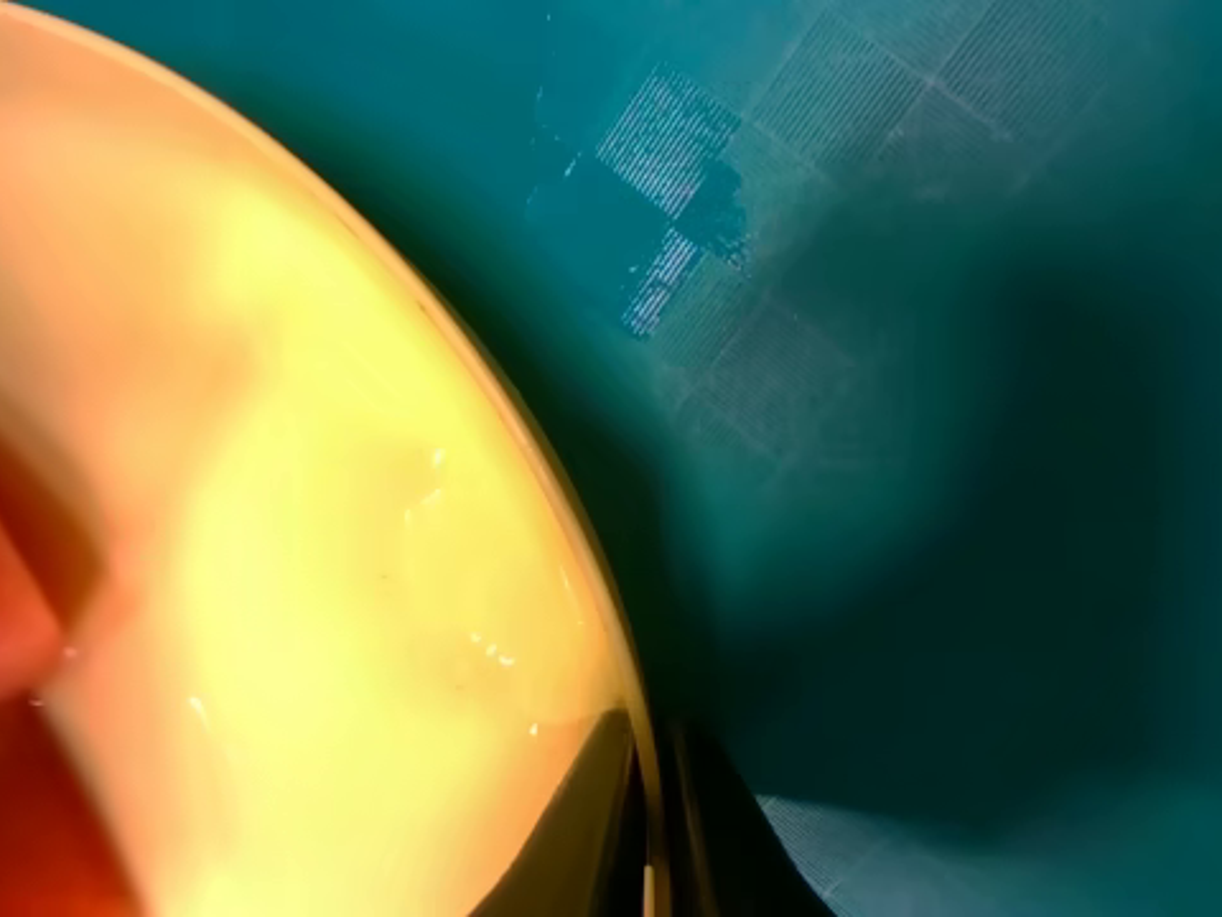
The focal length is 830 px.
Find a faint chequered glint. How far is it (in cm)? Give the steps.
Location: (673, 154)
Edge pixels: (633, 187), (701, 91)
Size in the image = √((701 − 633)² + (187 − 91)²) = 118 px
Physical size ≈ 1.2 cm
Depth = focal length × physical size ÷ size in the image = 830 × 1.2 ÷ 118 = 8.4 cm
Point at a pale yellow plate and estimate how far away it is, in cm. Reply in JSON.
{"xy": [230, 485], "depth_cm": 10.8}
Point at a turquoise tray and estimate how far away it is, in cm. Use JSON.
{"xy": [1042, 513], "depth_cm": 8.3}
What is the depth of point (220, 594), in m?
0.112
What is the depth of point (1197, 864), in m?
0.086
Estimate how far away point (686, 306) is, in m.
0.089
